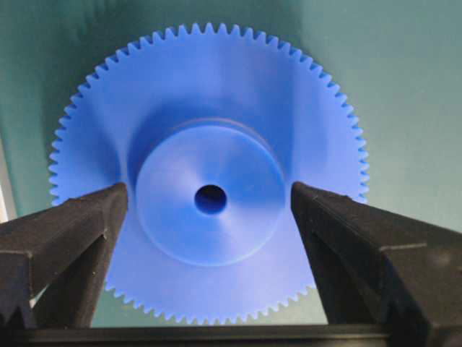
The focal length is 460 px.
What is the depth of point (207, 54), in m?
0.163
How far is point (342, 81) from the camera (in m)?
0.185
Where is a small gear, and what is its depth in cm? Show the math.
Pixel: (210, 199)
Endpoints: (132, 42), (291, 297)
Span in pixels = √((291 − 132)² + (297 − 42)²) = 301 px
Physical span ≈ 11.6 cm
Depth = focal length × physical span ÷ span in pixels = 460 × 11.6 ÷ 301 = 17.7 cm
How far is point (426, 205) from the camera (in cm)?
20.2
